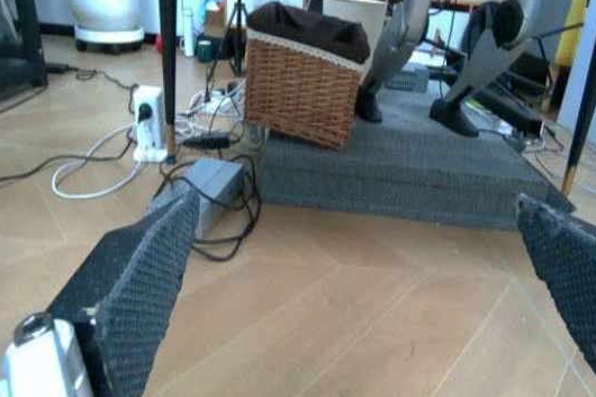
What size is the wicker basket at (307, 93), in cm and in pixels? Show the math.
True size ≈ 28.5 cm
Opposite edges: (247, 76), (353, 106)
Apparent size = √((353 - 247)² + (106 - 76)²) = 110 px
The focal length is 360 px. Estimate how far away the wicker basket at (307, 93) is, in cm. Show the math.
Distance = focal length · true size / apparent size = 360 · 28.5 / 110 = 93.3 cm
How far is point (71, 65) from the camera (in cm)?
193.3
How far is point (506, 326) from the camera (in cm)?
70.9
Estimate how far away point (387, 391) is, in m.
0.57
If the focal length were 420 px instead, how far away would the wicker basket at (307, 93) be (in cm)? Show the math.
Distance = focal length · true size / apparent size = 420 · 28.5 / 110 = 108.8 cm
